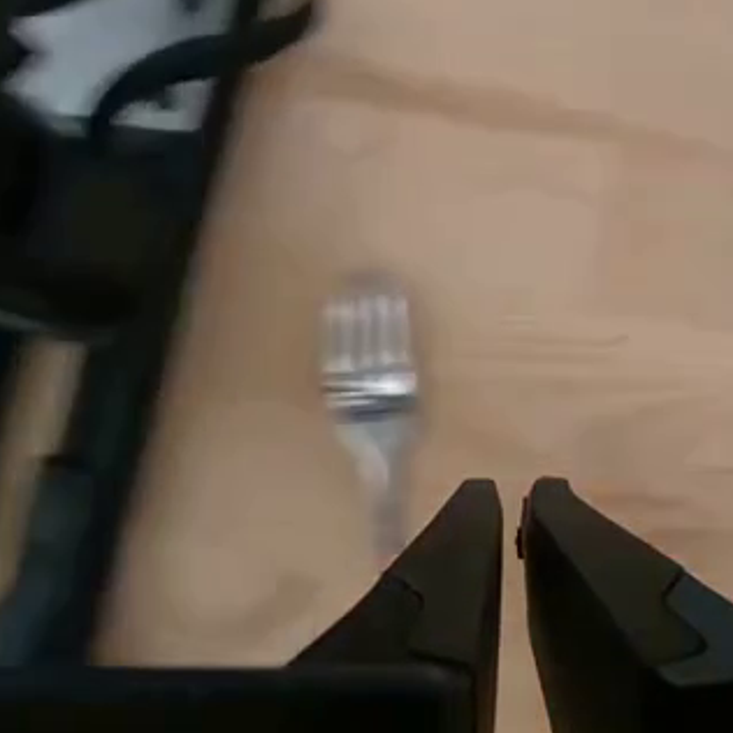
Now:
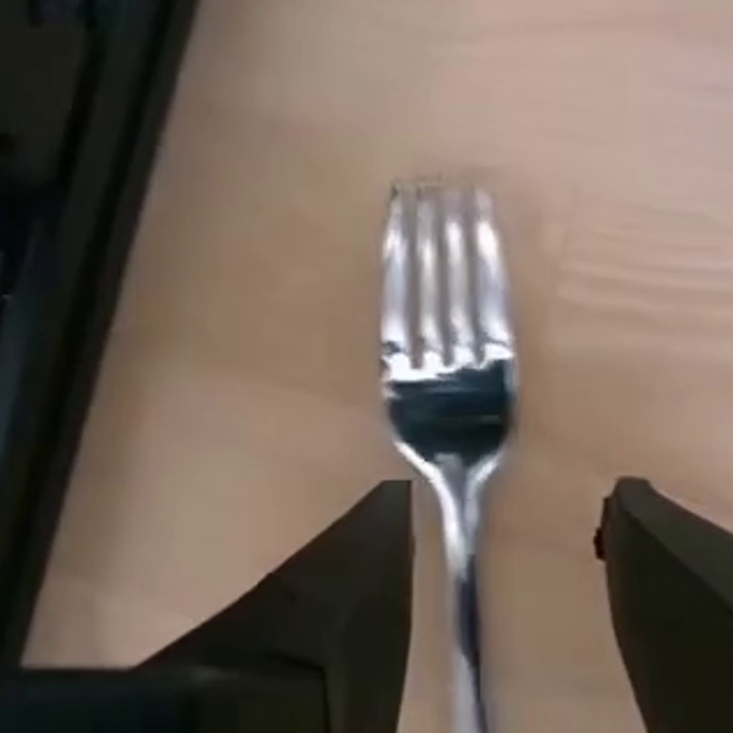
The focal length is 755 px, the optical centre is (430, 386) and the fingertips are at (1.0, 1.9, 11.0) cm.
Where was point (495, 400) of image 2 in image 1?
[406, 404]
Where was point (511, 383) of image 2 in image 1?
[414, 394]
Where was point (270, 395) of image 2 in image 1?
[261, 404]
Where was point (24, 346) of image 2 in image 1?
[128, 381]
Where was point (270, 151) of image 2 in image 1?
[261, 259]
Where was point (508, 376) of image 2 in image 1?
[412, 390]
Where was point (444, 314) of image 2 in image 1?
[376, 358]
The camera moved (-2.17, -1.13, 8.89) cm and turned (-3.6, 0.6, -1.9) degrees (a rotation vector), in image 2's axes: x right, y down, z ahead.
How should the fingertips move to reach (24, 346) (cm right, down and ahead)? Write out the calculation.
In image 1: (128, 381)
Lens distortion: small
With the camera's turn undone = (128, 381) rotated by (3.6, -0.6, 1.9) degrees = (119, 323)
Shift in x = 119 − 24 = 95 px
Pixels from centre = 119 − 430 = -311 px
Depth = (focal length × move right − pixels from centre × move ahead) ÷ shift = (755 × (-2.17) − (-311) × 8.89) ÷ 95 = (-1638.35 − (-2764.79)) ÷ 95 = 1126.44 ÷ 95 = 11.9 cm
Right of the camera = (x − centre x) × depth ÷ focal length = (24 − 430) × 11.9 ÷ 755 = -6.4 cm
Down from the camera = (y − centre y) × depth ÷ focal length = (346 − 386) × 11.9 ÷ 755 = -0.6 cm
From the fingertips = (right, down, depth) − fingertips = (-6.4, -0.6, 11.9) − (1.0, 1.9, 11.0) = (-7.4, -2.5, 0.9) cm
If I closed now, would that point be between the fingertips? no
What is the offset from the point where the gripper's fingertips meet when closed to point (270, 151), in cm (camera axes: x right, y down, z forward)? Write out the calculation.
In image 1: (261, 259)
Lens distortion: small
With the camera's turn undone = (261, 259) rotated by (3.6, -0.6, 1.9) degrees = (256, 203)
Shift in y = 203 − 151 = 52 px
Pixels from centre = 203 − 386 = -183 px
Depth = (focal length × move down − pixels from centre × move ahead) ÷ shift = (755 × (-1.13) − (-183) × 8.89) ÷ 52 = (-853.15 − (-1626.87)) ÷ 52 = 773.72 ÷ 52 = 14.9 cm
Right of the camera = (x − centre x) × depth ÷ focal length = (270 − 430) × 14.9 ÷ 755 = -3.2 cm
Down from the camera = (y − centre y) × depth ÷ focal length = (151 − 386) × 14.9 ÷ 755 = -4.6 cm
From the fingertips = (right, down, depth) − fingertips = (-3.2, -4.6, 14.9) − (1.0, 1.9, 11.0) = (-4.2, -6.5, 3.9) cm
If I closed now, would that point be between the fingertips? no
